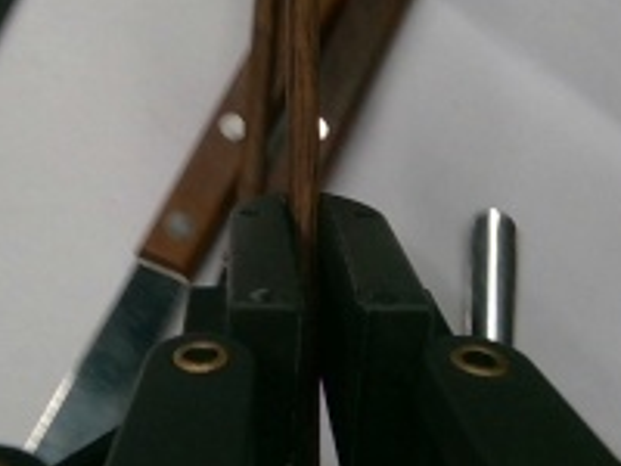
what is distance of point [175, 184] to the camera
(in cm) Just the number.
15.1
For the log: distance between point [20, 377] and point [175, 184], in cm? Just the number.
5.4
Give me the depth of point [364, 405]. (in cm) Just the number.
7.7
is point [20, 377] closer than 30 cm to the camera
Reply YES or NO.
YES.
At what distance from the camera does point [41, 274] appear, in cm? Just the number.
15.2
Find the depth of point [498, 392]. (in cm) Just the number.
6.8
